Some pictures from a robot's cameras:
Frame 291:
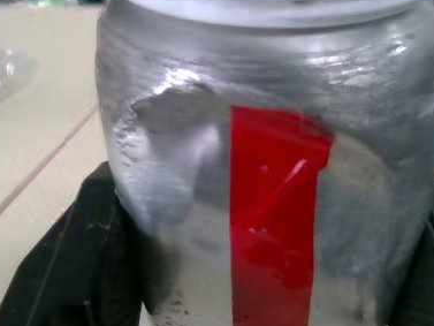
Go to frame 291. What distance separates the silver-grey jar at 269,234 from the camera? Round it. The silver-grey jar at 269,234 sits about 0.06 m away.
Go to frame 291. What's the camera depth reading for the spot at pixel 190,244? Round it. 0.07 m.
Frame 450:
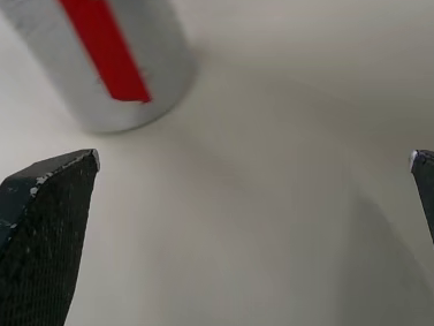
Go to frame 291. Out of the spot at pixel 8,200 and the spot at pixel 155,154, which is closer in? It looks like the spot at pixel 155,154 is nearer.
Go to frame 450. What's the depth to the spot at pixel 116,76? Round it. That's 0.13 m.
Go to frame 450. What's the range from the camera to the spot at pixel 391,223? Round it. Looks like 0.11 m.
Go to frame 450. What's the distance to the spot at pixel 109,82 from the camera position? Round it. That's 0.13 m.
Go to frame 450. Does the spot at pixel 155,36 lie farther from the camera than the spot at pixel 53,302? yes
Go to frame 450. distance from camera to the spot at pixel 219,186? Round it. The camera is 0.12 m from the spot at pixel 219,186.
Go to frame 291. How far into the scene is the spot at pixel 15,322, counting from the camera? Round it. 0.06 m or so.
